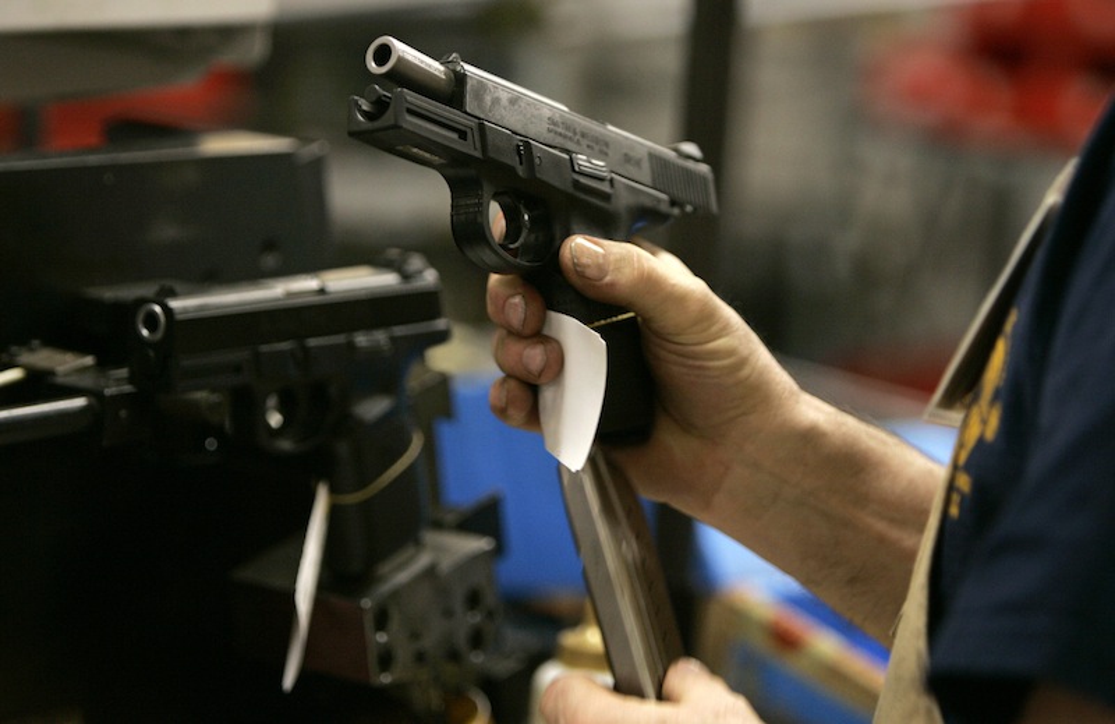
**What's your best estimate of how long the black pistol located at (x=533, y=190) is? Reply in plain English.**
The longest side of the black pistol located at (x=533, y=190) is approximately 7.8 inches.

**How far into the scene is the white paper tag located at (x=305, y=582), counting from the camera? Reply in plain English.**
Along the camera's viewing axis, the white paper tag located at (x=305, y=582) is 30.5 inches out.

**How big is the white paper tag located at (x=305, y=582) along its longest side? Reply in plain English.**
Measured end to end, the white paper tag located at (x=305, y=582) is approximately 4.0 inches.

